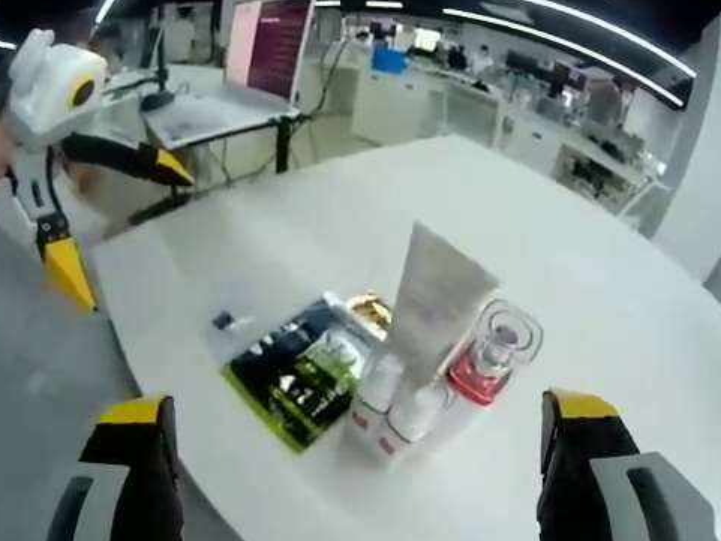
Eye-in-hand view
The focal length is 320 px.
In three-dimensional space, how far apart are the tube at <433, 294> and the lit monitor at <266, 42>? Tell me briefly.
~62.4 cm
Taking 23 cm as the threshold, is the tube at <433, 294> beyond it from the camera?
No.
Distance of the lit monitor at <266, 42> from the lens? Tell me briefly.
Approximately 50.5 cm.
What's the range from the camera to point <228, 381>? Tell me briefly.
It's about 27.5 cm away.
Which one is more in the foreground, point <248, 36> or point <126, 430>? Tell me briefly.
Going with point <126, 430>.
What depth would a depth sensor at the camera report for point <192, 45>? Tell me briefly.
362.2 cm.
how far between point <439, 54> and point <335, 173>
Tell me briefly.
approx 532.2 cm
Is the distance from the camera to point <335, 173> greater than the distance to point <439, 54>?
No.
